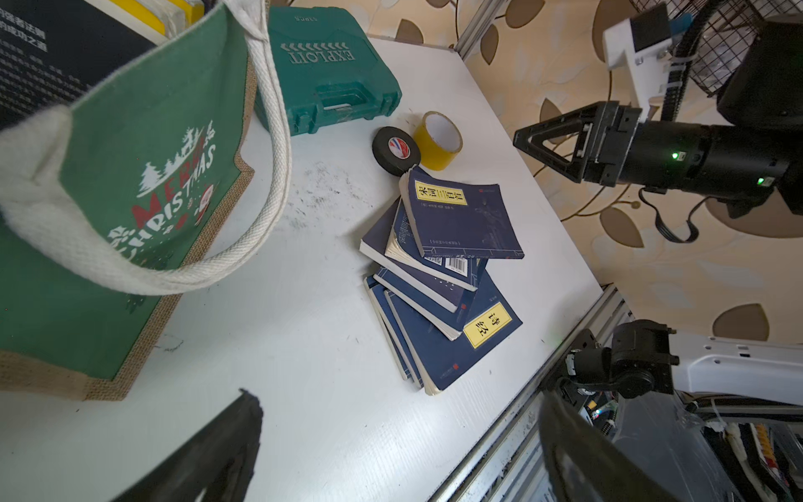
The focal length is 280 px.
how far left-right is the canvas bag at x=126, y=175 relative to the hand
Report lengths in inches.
left 5.2 inches
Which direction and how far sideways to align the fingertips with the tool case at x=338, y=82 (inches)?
left 3.7 inches
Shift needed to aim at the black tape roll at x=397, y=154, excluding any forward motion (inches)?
left 0.2 inches, then up 0.4 inches
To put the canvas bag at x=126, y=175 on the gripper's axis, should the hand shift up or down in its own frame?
up
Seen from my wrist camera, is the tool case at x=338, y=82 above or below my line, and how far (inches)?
up 4.3 inches
